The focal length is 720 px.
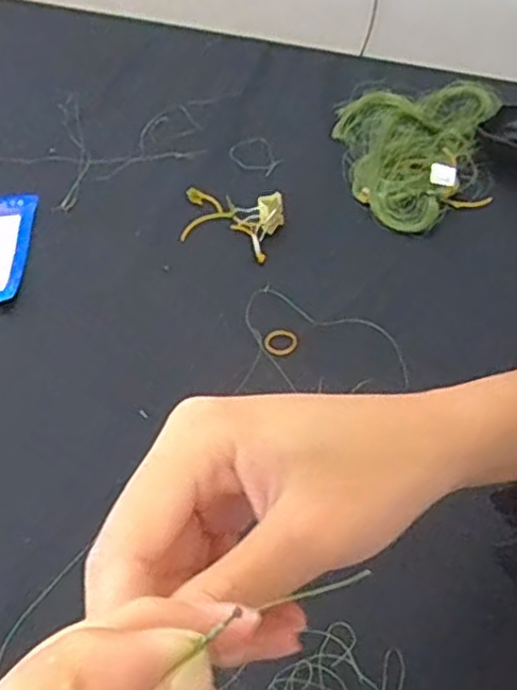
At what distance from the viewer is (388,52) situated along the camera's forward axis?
4.494 ft

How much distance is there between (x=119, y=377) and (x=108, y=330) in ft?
0.14

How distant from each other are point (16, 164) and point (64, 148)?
42 mm

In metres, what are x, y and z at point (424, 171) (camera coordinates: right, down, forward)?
(0.120, -0.124, 0.531)

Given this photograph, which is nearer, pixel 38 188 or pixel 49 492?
pixel 49 492

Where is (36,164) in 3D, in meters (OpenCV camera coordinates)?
(-0.187, -0.151, 0.624)

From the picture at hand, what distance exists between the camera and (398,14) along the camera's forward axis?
4.249 feet

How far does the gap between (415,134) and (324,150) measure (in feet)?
0.24

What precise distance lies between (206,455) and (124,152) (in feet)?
1.58

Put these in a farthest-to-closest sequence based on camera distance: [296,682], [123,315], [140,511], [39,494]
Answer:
[123,315] > [39,494] > [296,682] > [140,511]

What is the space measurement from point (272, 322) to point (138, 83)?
1.091ft

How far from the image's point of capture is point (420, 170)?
53.6cm

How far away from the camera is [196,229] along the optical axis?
1.769 ft

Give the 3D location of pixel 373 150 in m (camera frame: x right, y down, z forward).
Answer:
(0.088, -0.147, 0.561)

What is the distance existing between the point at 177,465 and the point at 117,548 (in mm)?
26

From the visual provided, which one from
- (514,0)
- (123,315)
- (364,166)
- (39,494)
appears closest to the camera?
(39,494)

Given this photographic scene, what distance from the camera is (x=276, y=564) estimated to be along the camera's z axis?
0.17 meters

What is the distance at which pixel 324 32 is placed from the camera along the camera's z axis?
142.3 cm

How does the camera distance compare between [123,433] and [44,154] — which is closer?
[123,433]

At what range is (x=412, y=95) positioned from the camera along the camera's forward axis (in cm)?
61.7

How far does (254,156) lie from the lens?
1.943 feet

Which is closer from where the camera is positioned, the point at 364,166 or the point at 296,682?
the point at 296,682

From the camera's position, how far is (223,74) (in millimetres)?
666
